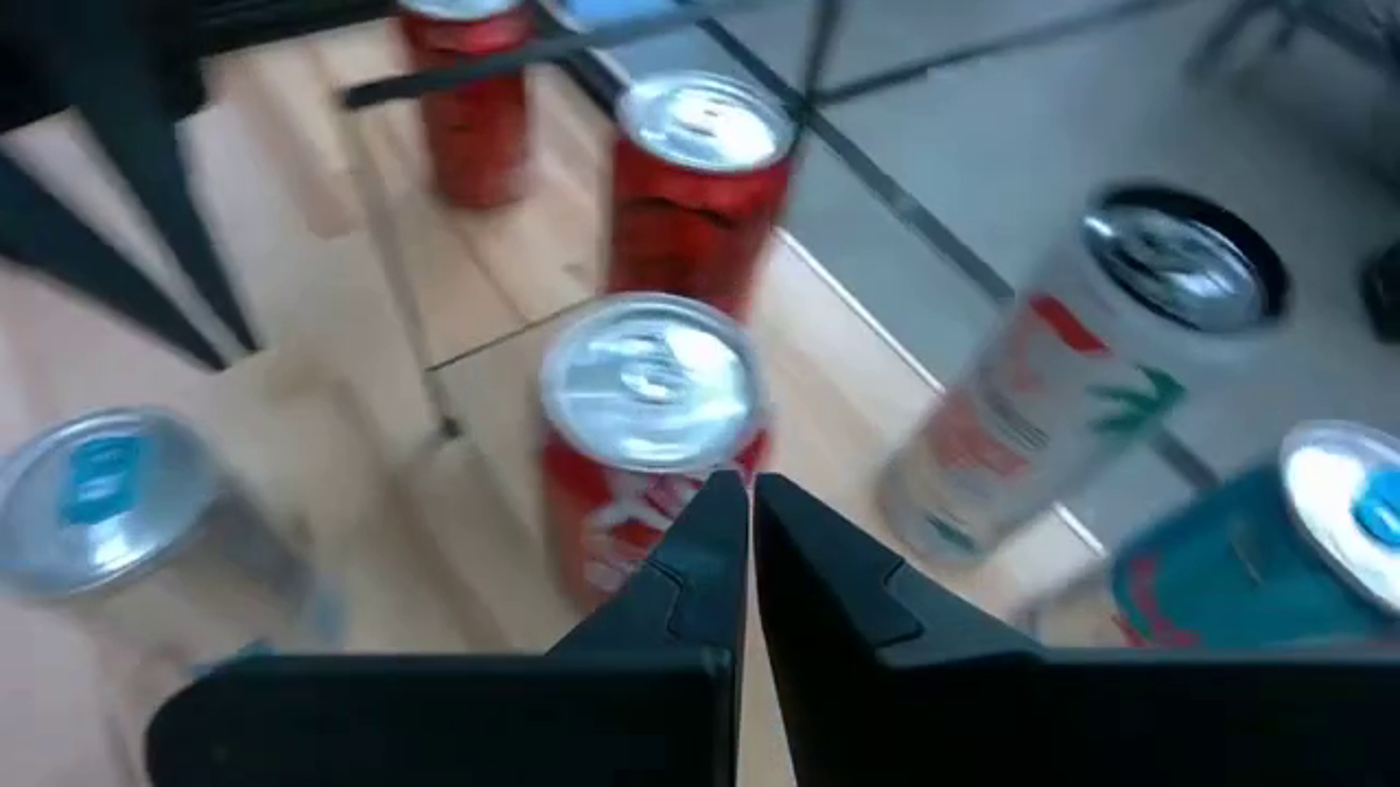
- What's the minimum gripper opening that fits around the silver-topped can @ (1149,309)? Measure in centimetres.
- Approx. 5.1 cm
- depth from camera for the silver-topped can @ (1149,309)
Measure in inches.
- Approx. 6.7 in
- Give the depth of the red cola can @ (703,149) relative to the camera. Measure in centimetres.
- Approx. 23.3 cm
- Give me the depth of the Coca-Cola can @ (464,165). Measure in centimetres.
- Approx. 39.9 cm
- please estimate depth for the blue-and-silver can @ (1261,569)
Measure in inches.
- Approx. 6.9 in
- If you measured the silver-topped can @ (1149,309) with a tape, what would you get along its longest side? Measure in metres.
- Approx. 0.155 m
